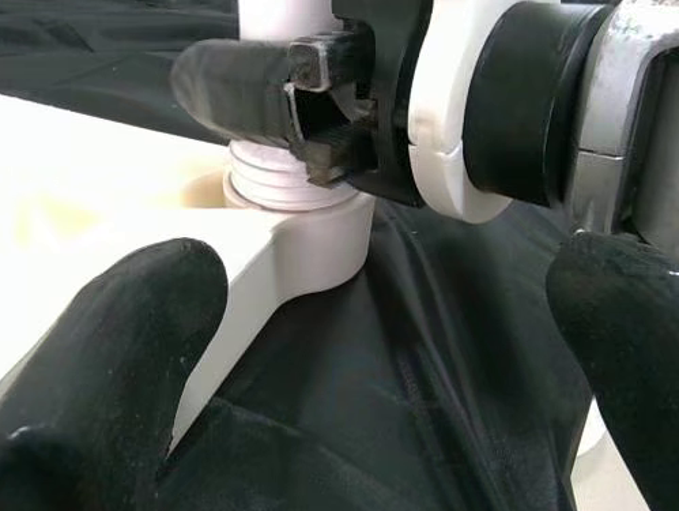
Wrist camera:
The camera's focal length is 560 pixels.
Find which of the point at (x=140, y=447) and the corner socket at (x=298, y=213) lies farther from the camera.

Looks like the corner socket at (x=298, y=213).

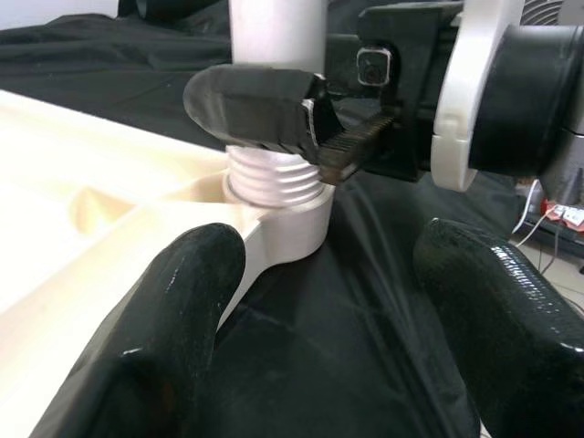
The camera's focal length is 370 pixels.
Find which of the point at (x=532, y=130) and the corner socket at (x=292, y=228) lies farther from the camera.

Looks like the corner socket at (x=292, y=228).

